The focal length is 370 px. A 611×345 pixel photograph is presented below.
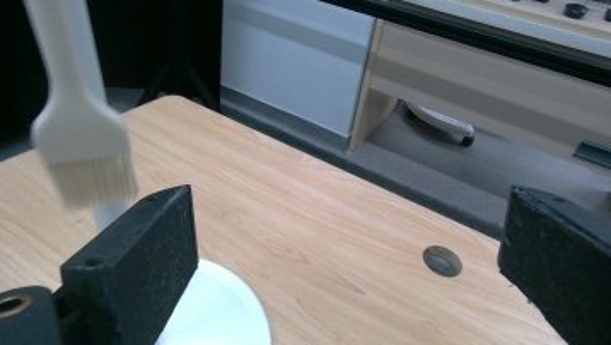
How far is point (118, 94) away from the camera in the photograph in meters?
1.733

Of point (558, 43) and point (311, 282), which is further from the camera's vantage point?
point (558, 43)

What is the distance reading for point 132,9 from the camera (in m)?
1.560

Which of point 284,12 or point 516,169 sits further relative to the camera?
point 516,169

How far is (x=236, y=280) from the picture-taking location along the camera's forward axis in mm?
385

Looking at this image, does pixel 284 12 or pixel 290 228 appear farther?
pixel 284 12

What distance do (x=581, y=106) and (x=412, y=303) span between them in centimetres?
118.0

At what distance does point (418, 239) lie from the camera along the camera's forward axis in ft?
1.576

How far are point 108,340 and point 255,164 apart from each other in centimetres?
50.5

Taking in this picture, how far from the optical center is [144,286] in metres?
0.073

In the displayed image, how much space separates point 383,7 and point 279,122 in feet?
3.159

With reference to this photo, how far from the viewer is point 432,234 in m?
0.492

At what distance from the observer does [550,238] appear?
7.7 cm

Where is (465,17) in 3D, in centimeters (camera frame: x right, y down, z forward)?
(52.5, -50.8, 120.6)

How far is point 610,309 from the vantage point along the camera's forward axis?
0.063 meters

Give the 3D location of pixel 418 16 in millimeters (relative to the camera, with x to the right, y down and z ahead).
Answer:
(307, -422, 995)

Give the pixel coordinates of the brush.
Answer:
[84, 146]

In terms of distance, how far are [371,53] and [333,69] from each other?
186 millimetres
